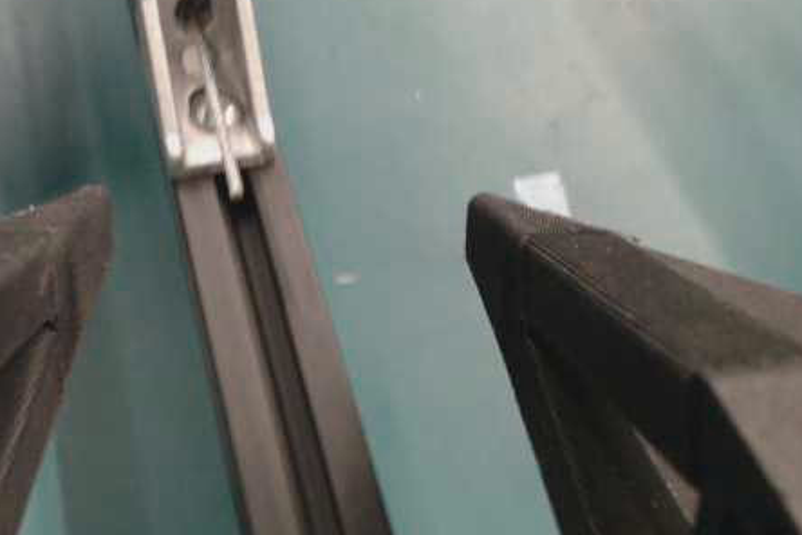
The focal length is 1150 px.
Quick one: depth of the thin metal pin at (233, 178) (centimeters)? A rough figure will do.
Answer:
19 centimeters.
